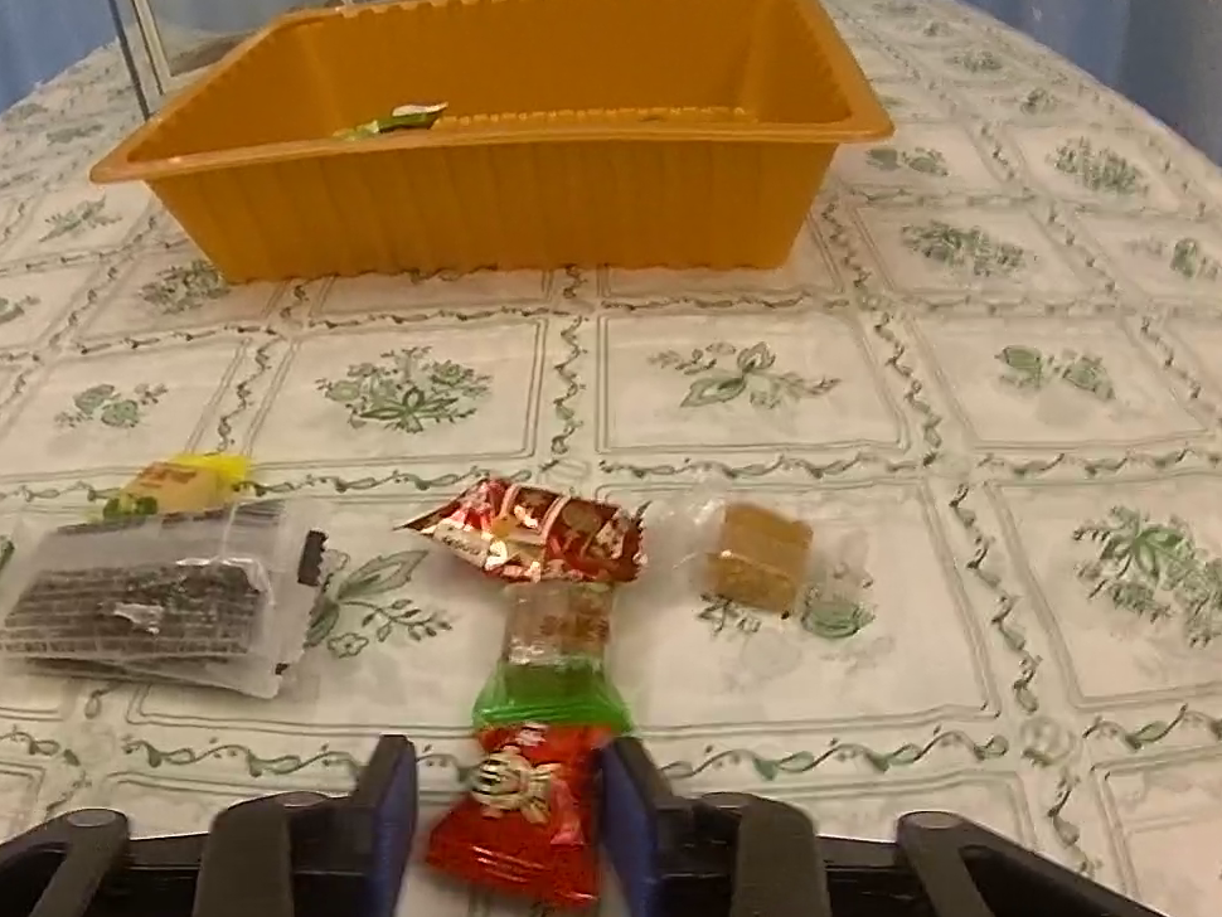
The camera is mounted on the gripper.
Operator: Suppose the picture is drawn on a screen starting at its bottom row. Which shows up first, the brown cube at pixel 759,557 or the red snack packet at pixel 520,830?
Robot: the red snack packet
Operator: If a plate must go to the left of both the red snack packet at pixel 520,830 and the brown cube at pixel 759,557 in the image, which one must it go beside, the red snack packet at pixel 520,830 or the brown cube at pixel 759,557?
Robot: the red snack packet
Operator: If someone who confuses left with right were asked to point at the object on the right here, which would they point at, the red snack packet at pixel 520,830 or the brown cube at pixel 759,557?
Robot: the red snack packet
